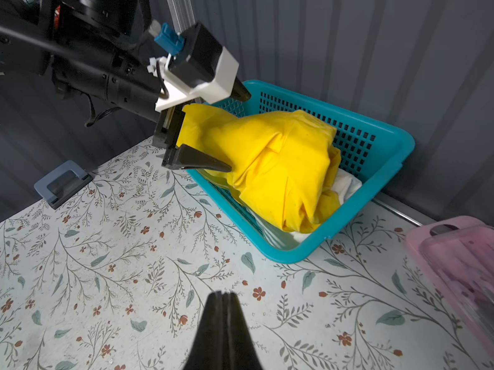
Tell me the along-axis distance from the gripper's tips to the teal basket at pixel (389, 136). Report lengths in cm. 22.7 centimetres or so.
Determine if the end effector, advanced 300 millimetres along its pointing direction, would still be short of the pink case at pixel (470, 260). No
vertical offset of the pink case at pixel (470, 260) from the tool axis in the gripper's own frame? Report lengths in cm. It's 10.6 centimetres down.
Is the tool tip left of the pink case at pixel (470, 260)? Yes
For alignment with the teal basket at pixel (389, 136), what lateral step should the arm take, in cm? Something like 22.5 centimetres right.
